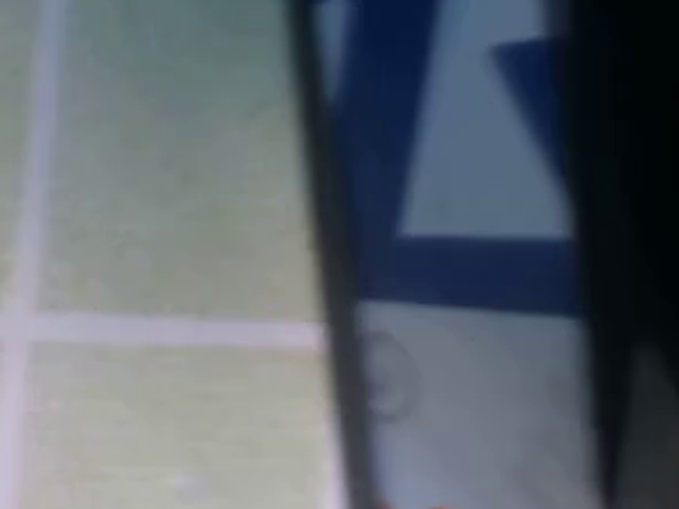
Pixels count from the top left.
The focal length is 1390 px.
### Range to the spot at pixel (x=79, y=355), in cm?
14 cm

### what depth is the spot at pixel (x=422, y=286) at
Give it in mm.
133 mm

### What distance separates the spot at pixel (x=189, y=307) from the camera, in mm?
143 mm

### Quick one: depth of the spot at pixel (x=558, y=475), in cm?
12 cm

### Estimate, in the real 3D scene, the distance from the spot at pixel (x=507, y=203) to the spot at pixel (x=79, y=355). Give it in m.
0.04 m

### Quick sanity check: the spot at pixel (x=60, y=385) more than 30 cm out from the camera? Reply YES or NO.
NO

